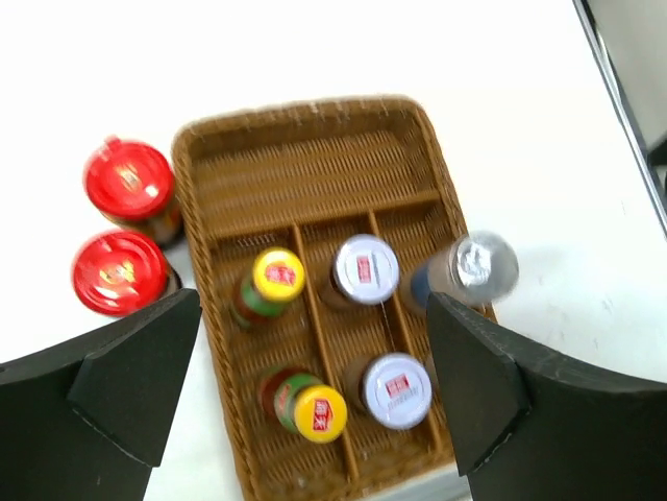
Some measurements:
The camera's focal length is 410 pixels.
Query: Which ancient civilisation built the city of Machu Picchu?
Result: Machu Picchu was built by the Inca civilisation.
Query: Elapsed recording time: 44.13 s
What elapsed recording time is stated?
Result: 44.13 seconds.
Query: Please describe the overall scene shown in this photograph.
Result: A brown divided tray rests on a white surface and holds several small capped containers in its compartments. Two more containers stand outside the tray on the left. The dark fingers of a gripper enter the view from the lower left and lower right.
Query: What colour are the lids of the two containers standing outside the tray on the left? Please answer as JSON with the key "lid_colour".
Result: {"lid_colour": "red"}
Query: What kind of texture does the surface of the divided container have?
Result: The surface has a woven, wicker-like texture.
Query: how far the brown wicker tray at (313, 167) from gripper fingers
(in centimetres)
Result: about 36.8 cm
